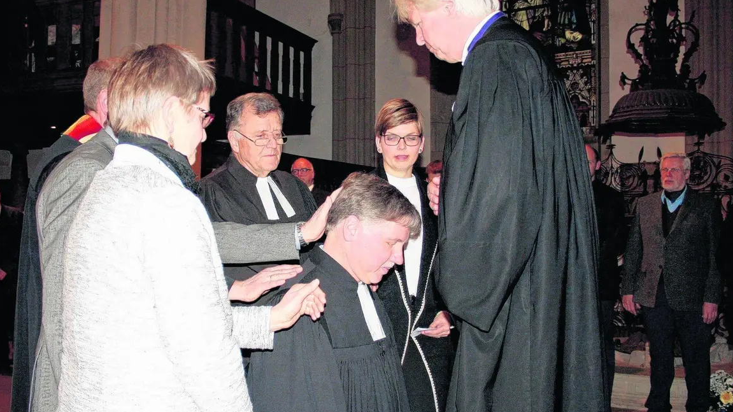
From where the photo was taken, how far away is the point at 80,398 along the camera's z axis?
1.38m

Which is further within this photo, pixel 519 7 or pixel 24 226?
pixel 519 7

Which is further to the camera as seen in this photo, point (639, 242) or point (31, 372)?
point (639, 242)

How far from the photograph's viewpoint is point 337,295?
2.15 meters

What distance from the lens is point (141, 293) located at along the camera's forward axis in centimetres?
137

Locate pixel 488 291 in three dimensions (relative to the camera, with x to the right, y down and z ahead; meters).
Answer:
(0.29, 0.20, 1.69)

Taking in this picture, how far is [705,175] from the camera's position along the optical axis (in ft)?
31.1

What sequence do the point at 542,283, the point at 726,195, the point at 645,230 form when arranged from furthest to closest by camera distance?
1. the point at 726,195
2. the point at 645,230
3. the point at 542,283

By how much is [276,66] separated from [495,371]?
413 inches

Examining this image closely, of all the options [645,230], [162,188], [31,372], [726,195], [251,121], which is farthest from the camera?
[726,195]

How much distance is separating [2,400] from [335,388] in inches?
199

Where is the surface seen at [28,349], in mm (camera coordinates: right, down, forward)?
(-1181, 503, 2413)

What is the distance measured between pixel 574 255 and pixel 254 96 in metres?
1.77

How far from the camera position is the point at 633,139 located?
1112cm

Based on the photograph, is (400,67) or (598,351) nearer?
(598,351)

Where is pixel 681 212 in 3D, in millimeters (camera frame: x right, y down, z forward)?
(2344, 50, 5334)

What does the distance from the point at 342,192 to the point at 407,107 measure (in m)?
1.11

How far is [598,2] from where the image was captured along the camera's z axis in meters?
11.9

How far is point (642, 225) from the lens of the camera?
557cm

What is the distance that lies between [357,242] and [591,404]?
2.75 feet

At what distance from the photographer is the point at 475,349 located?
174 cm

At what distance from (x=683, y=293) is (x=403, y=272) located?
3.09m

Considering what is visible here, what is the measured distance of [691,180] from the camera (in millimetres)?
9266
